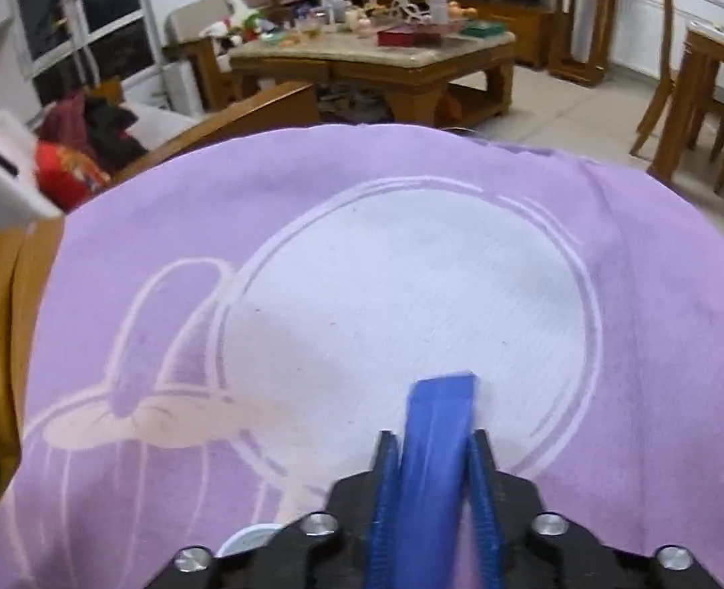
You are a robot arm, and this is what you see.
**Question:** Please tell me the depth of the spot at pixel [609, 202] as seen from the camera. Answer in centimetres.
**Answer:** approx. 19 centimetres

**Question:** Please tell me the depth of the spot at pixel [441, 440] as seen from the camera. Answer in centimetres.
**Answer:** approx. 11 centimetres

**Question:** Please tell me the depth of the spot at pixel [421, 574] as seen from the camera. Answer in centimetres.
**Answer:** approx. 8 centimetres

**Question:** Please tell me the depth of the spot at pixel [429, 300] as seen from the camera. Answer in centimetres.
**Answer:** approx. 17 centimetres

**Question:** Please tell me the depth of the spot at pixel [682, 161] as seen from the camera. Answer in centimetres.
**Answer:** approx. 162 centimetres

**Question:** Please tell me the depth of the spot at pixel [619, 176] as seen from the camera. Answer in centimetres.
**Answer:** approx. 21 centimetres

